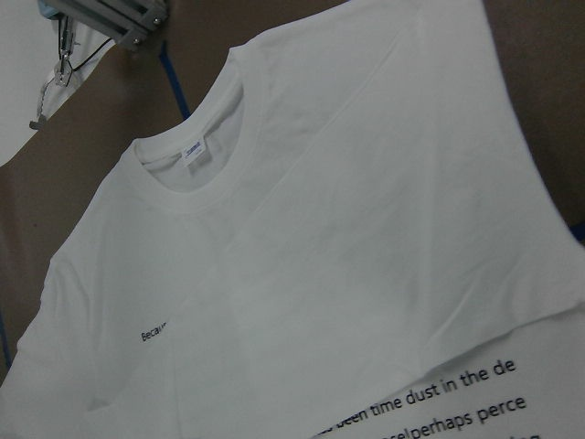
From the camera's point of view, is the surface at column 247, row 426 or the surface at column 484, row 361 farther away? The surface at column 247, row 426
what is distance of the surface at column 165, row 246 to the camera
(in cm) About 43.4cm
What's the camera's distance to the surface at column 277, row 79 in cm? About 38.4cm
